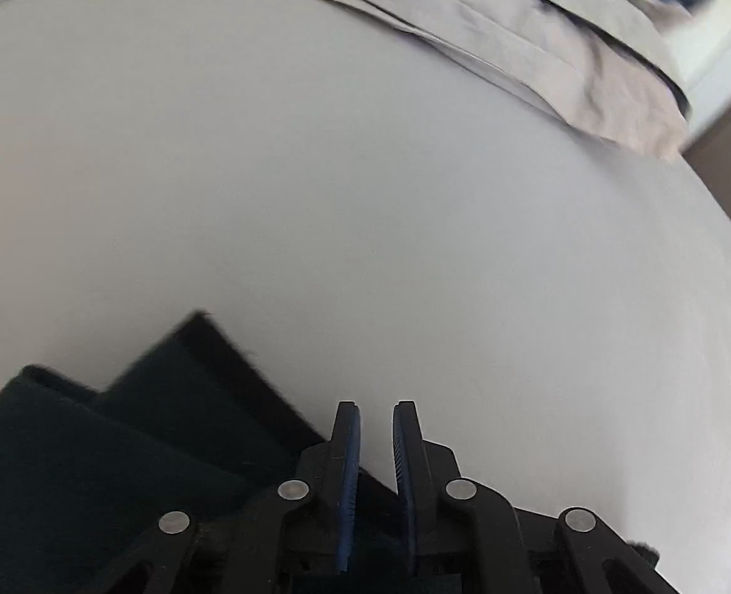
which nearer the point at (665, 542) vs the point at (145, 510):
the point at (145, 510)
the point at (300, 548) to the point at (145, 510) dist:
5.7 centimetres
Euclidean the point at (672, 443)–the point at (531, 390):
17.2 centimetres
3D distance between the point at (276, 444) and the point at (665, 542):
26.1 centimetres
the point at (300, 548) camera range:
6.7 centimetres
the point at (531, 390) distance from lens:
18.0 centimetres
